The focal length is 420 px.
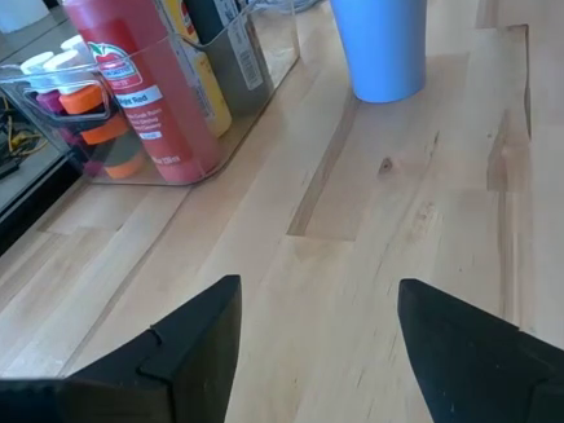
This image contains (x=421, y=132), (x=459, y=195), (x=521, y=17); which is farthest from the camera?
(x=521, y=17)

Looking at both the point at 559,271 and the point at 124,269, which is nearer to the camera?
the point at 559,271

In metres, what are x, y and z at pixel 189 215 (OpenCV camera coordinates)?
(-0.066, 0.003, 0.298)

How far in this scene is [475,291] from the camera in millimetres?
194

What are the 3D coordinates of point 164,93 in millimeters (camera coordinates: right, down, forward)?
(-76, -76, 272)

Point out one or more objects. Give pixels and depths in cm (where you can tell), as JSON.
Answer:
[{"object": "taller red bottle", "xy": [130, 83], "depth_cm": 25.8}, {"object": "clear plastic bin", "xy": [252, 62]}]

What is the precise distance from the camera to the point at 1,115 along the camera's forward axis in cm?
290.4

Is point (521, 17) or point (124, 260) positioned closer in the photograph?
point (124, 260)

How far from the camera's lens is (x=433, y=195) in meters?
0.246

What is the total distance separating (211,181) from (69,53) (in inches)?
5.20

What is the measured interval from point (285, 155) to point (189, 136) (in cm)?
7.2

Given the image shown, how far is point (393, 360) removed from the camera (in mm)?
181

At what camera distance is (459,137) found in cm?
27.8

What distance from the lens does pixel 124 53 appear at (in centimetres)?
24.7

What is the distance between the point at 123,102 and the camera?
0.269 m

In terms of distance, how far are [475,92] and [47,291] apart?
33.5 cm

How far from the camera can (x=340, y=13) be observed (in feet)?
0.991

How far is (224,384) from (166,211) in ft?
0.772
